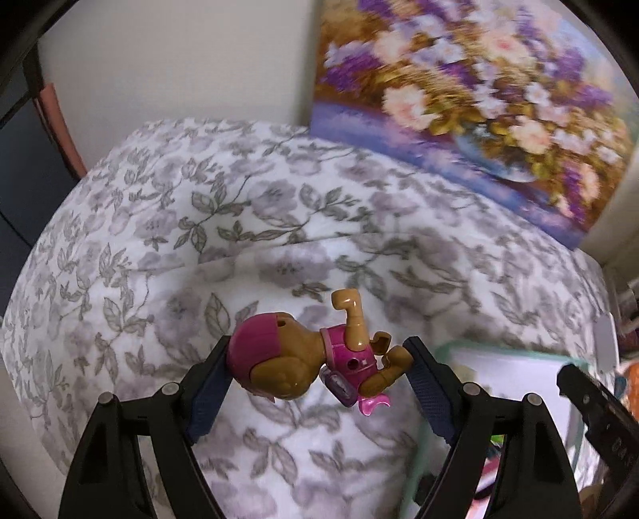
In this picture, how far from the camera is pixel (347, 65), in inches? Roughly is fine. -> approx. 10in
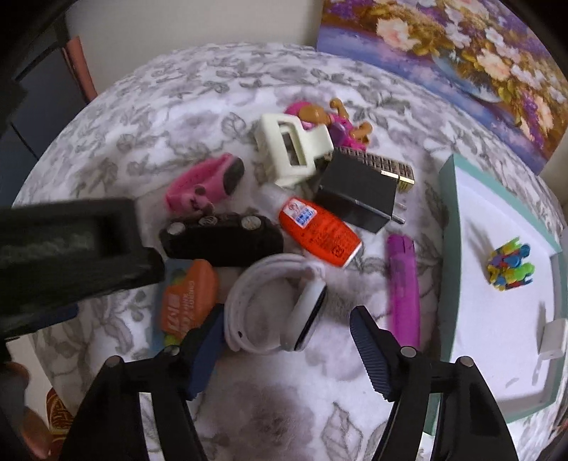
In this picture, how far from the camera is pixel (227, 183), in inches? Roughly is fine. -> approx. 5in
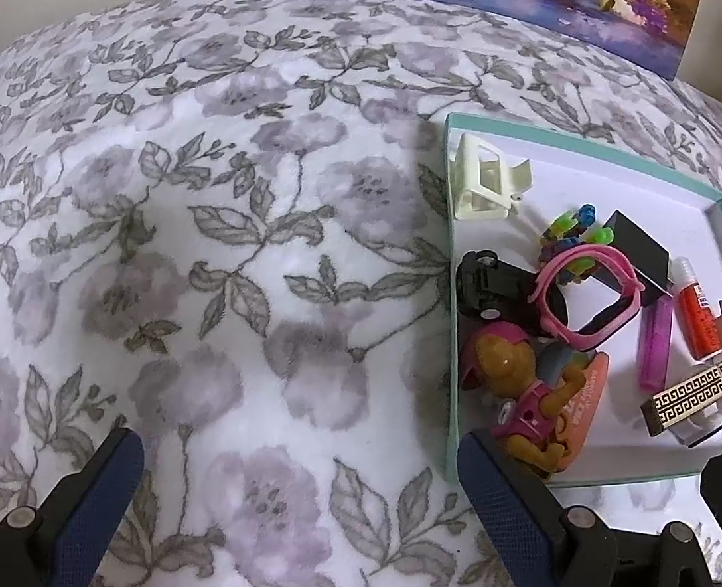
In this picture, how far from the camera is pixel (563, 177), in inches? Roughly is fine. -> approx. 11in
